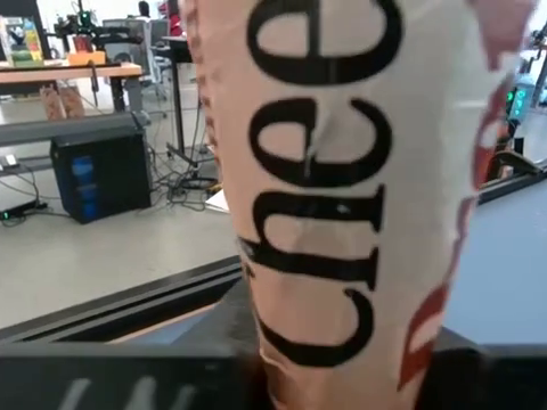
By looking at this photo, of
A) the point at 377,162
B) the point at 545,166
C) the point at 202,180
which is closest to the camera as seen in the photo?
the point at 377,162

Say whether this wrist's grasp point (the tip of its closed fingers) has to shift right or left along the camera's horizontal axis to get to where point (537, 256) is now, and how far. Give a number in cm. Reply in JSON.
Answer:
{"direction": "right", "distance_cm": 28.1}

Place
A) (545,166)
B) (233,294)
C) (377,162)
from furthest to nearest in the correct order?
(545,166)
(233,294)
(377,162)

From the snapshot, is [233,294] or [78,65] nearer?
[233,294]

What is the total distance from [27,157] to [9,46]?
639 mm

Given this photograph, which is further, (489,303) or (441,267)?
(489,303)

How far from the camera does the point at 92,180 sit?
6.541 feet

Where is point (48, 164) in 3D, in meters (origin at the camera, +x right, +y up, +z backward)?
(-1.317, 0.237, -2.106)

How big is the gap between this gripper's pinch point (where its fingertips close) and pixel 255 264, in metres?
0.056

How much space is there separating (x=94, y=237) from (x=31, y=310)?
553 mm

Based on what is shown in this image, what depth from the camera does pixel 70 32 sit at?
2.228 m

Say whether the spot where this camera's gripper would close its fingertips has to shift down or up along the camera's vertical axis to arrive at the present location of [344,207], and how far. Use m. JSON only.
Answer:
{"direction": "up", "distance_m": 0.020}

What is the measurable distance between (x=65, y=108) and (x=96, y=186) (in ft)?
3.499

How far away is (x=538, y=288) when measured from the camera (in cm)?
35.5

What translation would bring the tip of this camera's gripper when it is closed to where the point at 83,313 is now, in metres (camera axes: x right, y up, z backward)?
(-0.151, -0.063, -0.165)

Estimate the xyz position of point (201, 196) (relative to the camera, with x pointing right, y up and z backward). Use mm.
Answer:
(-476, 56, -2411)

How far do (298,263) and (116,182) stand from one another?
222.6 cm

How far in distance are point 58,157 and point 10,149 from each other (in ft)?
1.801

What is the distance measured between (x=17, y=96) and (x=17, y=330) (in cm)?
408.7

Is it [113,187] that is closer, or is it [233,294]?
[233,294]

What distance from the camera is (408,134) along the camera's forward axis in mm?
45

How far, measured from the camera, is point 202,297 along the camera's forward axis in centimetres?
30.9

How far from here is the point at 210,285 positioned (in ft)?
1.036

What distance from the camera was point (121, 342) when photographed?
0.898 feet

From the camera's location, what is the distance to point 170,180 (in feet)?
8.588

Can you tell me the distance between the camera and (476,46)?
0.042m

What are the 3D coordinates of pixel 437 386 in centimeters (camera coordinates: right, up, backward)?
(1.9, -2.1, -4.2)
